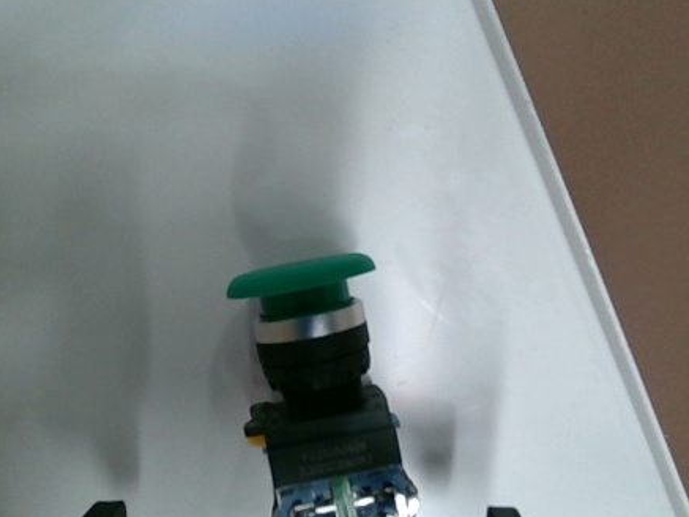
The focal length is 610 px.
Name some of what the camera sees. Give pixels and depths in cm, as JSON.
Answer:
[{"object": "button", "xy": [314, 391], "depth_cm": 15.9}, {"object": "white drawer floor", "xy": [33, 158], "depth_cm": 18.2}]

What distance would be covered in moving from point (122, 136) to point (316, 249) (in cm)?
6.6

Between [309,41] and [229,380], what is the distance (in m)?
0.10

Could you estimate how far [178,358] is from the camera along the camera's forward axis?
0.18 meters

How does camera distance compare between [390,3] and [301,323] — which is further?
[390,3]

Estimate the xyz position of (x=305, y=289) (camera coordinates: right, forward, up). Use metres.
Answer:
(-0.010, 0.157, -0.008)

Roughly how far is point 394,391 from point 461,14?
0.12 meters

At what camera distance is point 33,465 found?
17.8cm

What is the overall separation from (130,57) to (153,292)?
70 mm

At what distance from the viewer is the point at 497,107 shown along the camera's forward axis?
7.47 inches

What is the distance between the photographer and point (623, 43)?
0.25m

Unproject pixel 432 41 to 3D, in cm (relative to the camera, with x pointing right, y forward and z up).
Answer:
(2.7, 19.0, 6.6)

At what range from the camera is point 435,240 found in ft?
0.61

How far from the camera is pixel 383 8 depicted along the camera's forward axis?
18.9 cm

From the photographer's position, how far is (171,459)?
180 mm

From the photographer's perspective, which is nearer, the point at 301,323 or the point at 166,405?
the point at 301,323

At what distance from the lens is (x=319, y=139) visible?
187 mm
